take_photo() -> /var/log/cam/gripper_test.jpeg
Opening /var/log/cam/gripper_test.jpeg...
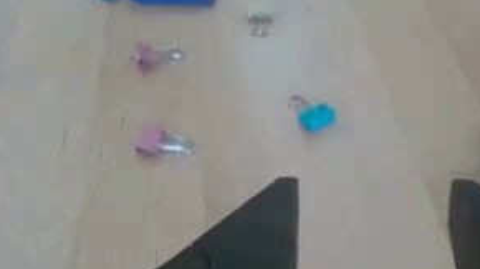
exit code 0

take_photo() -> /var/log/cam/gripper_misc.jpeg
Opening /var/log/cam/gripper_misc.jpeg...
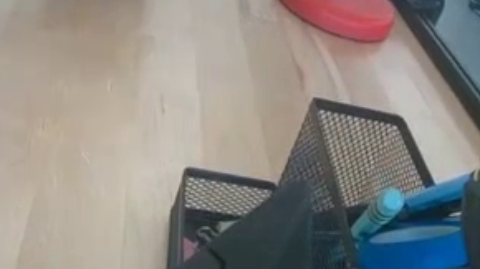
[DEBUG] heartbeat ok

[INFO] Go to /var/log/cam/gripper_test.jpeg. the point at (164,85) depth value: 274 mm.
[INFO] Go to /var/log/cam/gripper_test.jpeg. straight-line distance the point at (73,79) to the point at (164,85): 44 mm.
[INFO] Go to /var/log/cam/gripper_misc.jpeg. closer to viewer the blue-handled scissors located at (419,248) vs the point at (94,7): The blue-handled scissors located at (419,248).
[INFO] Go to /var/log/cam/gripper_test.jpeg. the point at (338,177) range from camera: 229 mm.
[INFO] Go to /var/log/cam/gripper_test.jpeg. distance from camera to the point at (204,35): 303 mm.
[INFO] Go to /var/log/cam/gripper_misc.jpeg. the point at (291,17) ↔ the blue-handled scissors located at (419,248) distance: 464 mm.
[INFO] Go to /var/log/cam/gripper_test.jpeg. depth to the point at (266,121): 254 mm.
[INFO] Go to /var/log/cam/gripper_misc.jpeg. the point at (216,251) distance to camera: 76 mm.
